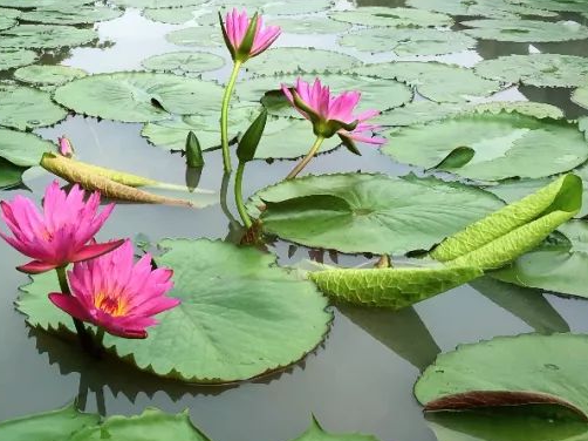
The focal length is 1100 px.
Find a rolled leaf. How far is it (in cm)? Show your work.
Position in the image: (513, 228)
Edges: (442, 263), (580, 191)
Apparent span = √((580 - 442)² + (263 - 191)²) = 156 px
Actual span ≈ 15.6 cm
Distance from the camera = focal length × actual span / apparent span = 1100 × 15.6 / 156 = 110.0 cm
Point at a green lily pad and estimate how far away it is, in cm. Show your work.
Position in the image: (211, 316)
Edges: (19, 309), (329, 316)
Apparent span = √((329 - 19)² + (316 - 309)²) = 310 px
Actual span ≈ 30.1 cm
Distance from the camera = focal length × actual span / apparent span = 1100 × 30.1 / 310 = 106.8 cm
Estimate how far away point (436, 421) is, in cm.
95.6
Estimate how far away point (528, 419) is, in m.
0.935
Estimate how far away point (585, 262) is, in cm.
118.4
